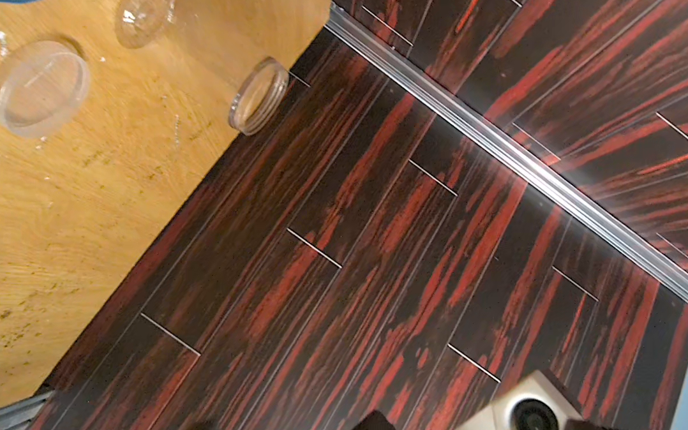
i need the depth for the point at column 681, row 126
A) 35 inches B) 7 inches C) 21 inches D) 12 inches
C)
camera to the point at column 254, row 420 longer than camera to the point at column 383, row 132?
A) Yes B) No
B)
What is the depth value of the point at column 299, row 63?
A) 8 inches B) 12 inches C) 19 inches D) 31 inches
D)
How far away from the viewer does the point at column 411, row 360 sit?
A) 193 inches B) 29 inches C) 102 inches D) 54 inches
B)
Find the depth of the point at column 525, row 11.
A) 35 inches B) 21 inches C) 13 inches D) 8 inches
B)
